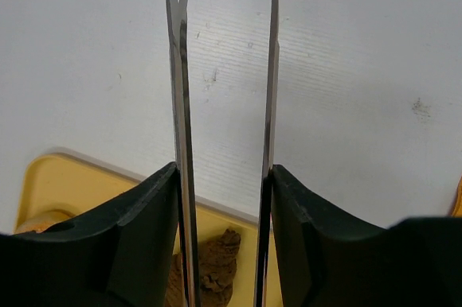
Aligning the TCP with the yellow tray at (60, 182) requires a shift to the left.
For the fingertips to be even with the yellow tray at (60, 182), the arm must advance 0.091 meters.
